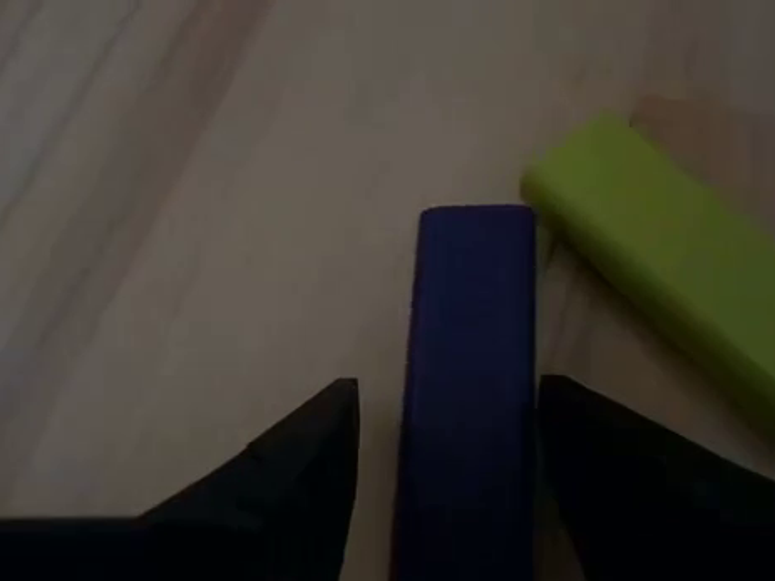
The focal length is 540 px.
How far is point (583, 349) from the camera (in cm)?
11.0
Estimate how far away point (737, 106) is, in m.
0.12
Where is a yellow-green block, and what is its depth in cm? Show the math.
Position in the image: (708, 318)
Opposite edges: (676, 347), (766, 232)
Apparent size = √((766 - 676)² + (347 - 232)²) = 146 px
Physical size ≈ 2.6 cm
Distance = focal length · physical size / apparent size = 540 · 2.6 / 146 = 9.6 cm
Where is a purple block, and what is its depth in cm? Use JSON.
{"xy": [472, 360], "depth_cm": 9.7}
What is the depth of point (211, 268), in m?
0.13
